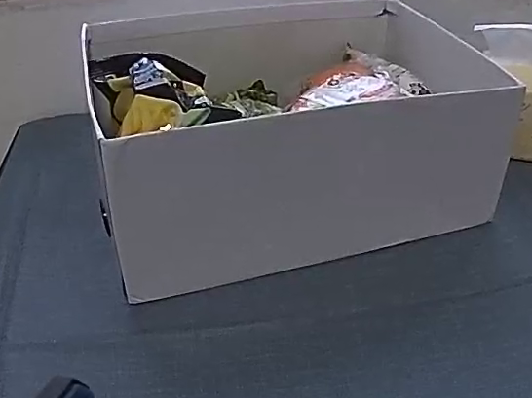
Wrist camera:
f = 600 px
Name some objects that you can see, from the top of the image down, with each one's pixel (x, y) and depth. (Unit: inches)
snack package: [361, 76]; 19.3 in
snack package: [142, 93]; 15.6 in
snack package: [253, 100]; 19.7 in

